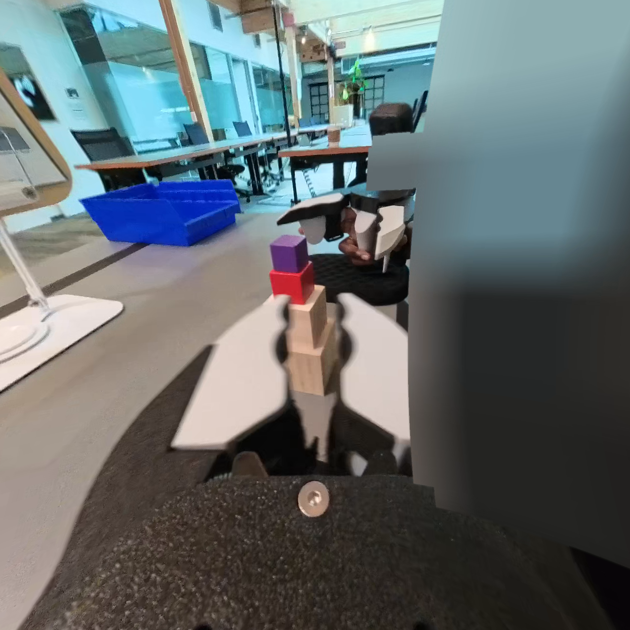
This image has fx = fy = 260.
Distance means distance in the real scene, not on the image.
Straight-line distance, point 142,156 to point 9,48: 3.04m.
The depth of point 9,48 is 3.34m.
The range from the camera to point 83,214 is 4.14m.
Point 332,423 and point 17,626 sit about 0.20m from each other.
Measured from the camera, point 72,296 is 0.43m away.
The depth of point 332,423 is 0.21m.
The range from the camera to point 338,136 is 1.65m.
